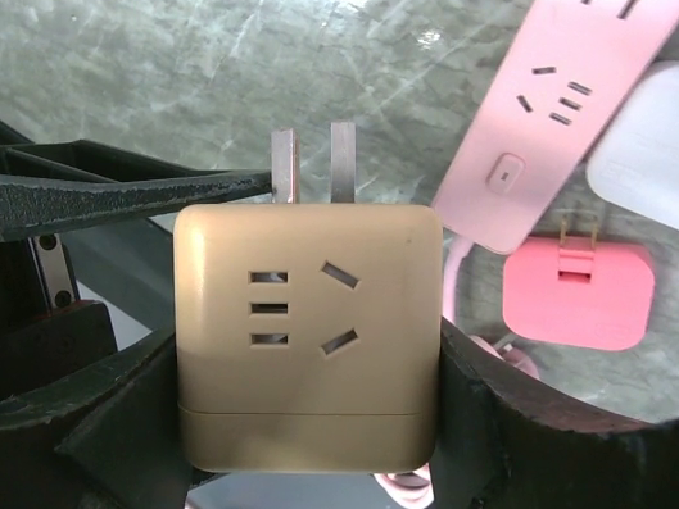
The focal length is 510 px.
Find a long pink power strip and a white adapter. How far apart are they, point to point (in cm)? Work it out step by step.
Long pink power strip: at (607, 5), depth ≈ 16.5 cm
White adapter: at (661, 162), depth ≈ 19.3 cm
Difference in the image plane ≈ 5.9 cm
Depth difference = 19.3 - 16.5 = 2.8 cm
Distance = √(difference in the image plane² + depth difference²) = √(5.9² + 2.8²) = 6.5 cm
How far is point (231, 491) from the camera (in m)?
0.570
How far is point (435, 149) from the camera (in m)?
0.248
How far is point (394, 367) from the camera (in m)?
0.105
